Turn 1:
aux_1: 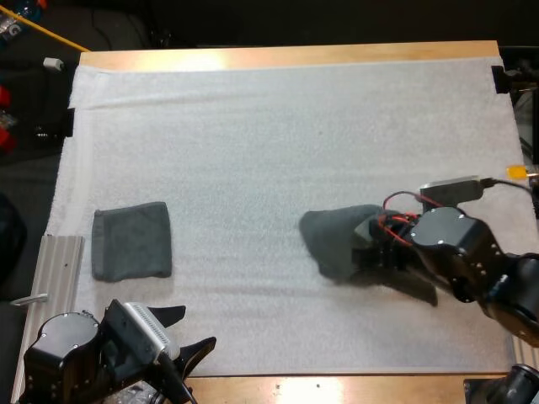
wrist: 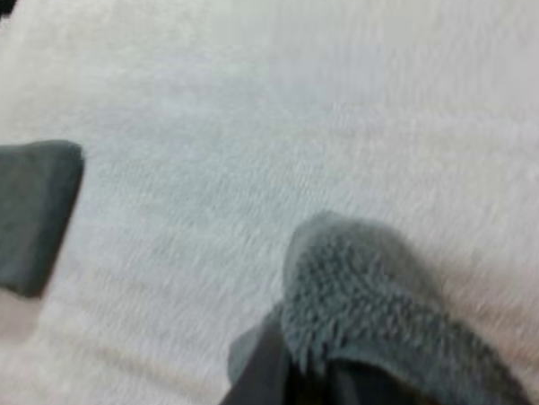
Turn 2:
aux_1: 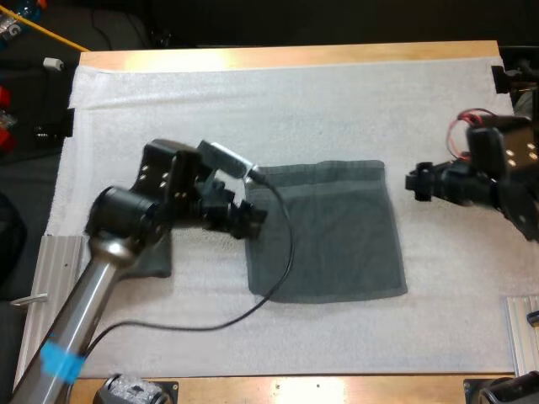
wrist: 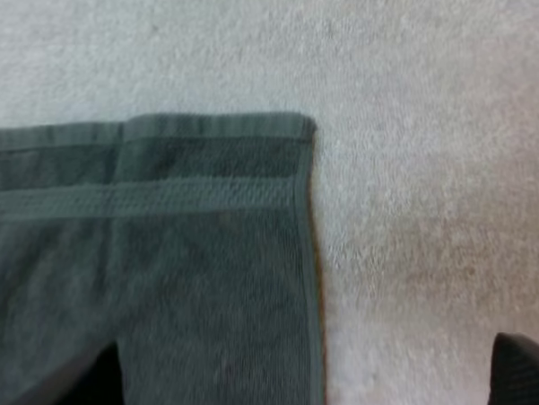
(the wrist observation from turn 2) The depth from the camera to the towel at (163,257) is 36.9 centimetres.
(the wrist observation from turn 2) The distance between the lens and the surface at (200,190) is 37.1 centimetres.
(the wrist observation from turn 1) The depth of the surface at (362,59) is 46.5 centimetres.
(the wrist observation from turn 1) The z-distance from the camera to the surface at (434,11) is 45.1 centimetres.
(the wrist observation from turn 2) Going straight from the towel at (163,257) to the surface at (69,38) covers 17.9 centimetres.
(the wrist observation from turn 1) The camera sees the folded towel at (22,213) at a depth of 52.0 centimetres.
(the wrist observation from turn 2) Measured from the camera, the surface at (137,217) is 37.7 centimetres away.
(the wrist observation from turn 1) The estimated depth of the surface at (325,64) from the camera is 47.9 centimetres.
